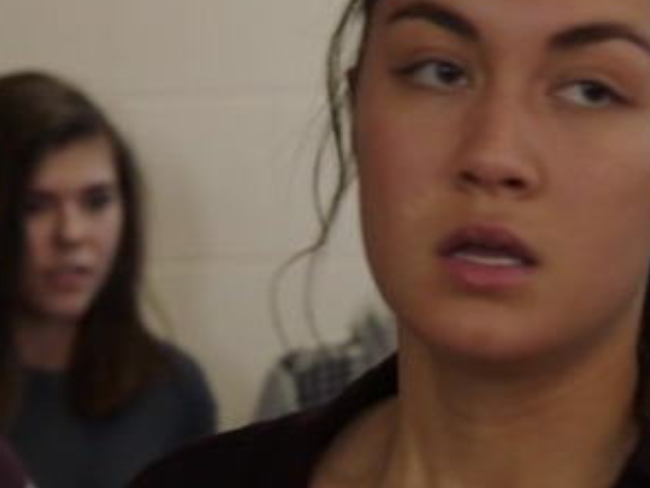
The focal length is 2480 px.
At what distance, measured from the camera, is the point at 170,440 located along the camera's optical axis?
10.6 ft

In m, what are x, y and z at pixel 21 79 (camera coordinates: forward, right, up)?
(3.17, -0.39, 0.21)

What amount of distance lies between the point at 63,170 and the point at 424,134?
1.96 metres

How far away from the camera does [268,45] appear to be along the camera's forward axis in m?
3.43

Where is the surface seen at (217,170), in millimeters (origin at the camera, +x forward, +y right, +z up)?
(3437, -150, 102)

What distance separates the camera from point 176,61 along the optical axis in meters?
3.42

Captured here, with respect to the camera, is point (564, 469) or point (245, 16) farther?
point (245, 16)

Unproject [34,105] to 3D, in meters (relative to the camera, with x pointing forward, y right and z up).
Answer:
(3.15, -0.37, 0.18)

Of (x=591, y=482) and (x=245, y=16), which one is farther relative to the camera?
(x=245, y=16)

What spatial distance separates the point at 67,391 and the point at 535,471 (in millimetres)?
1932

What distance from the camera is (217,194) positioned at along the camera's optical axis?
3443 mm

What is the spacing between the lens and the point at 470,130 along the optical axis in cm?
124

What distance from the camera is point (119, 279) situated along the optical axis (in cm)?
324

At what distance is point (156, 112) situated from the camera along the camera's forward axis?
342 cm

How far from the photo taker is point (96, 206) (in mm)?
3212

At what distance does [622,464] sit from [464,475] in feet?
0.30

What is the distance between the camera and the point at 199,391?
326 centimetres

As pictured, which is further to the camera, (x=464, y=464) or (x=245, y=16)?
(x=245, y=16)

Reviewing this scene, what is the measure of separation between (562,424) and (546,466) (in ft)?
0.08

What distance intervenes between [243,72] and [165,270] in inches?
11.7

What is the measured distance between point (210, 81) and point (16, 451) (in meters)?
0.61
